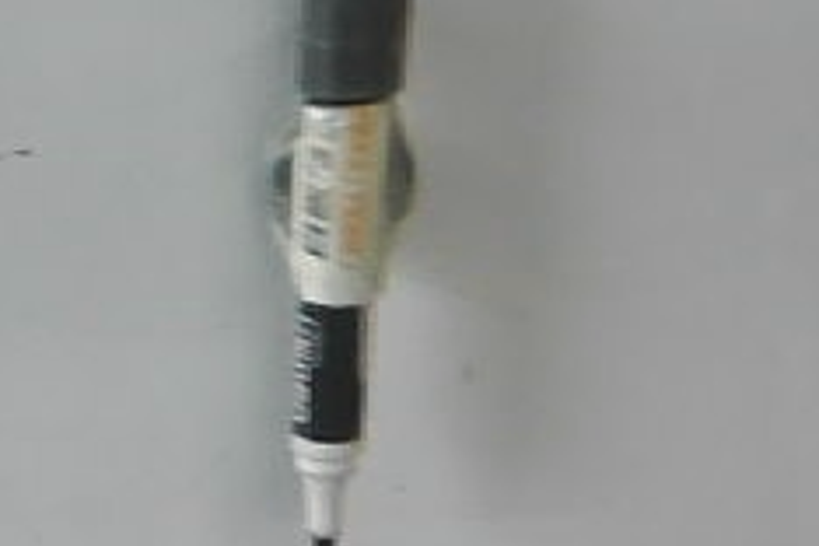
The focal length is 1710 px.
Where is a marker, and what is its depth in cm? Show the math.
Position in the image: (348, 162)
Edges: (286, 212), (394, 222)
Size in pixels = √((394 − 286)² + (222 − 212)²) = 108 px
Actual size ≈ 2.1 cm
Distance = focal length × actual size / size in pixels = 1710 × 2.1 / 108 = 33.2 cm
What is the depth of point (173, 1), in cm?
32.6
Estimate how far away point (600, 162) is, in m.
0.344
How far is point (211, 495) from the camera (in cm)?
37.0
